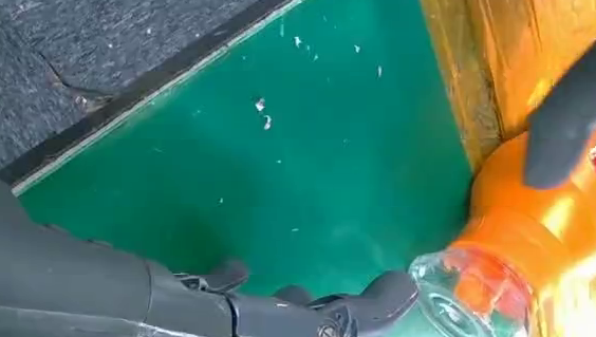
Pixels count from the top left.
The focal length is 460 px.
Input: From where the camera stands, is the point at 244,110 or the point at 364,153 closer?
Output: point at 244,110
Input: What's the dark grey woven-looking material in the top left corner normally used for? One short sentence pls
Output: It looks like carpet or fabric, which is normally used to cover a floor or other surface.
Input: depth of the point at 183,249
Use inches. Number only.
Output: 6.6
Input: Which has the larger distance to the camera, the point at 207,163 or the spot at pixel 573,226?
Output: spot at pixel 573,226
Input: For the log: distance between the point at 364,153 and the point at 207,163? Use inches. Number only.
Output: 3.1
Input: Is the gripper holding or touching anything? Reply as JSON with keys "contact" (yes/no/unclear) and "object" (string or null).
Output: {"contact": "unclear", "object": "orange object with a clear plastic end"}
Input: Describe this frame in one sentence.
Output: Dark robot fingers reach over a green surface scattered with small pale flecks, with a shiny orange object with a clear plastic end at the right and a dark grey textured area at the top left.
